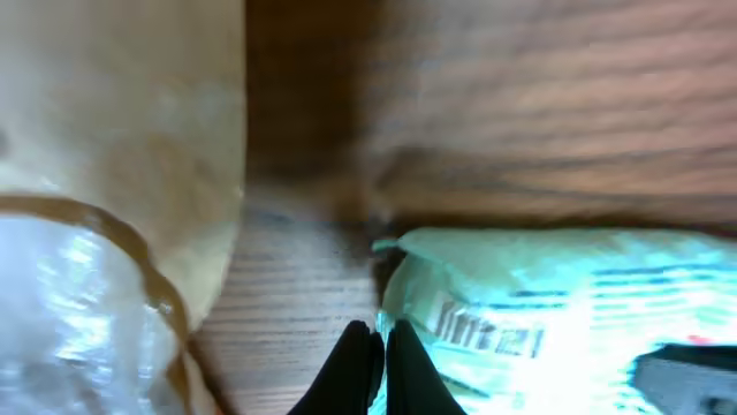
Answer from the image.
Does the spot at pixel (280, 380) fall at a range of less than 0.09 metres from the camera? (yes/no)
No
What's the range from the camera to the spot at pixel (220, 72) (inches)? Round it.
3 inches
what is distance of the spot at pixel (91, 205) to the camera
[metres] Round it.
0.08 metres
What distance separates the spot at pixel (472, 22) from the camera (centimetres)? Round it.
7 centimetres
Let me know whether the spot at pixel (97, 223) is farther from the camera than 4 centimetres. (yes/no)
Yes
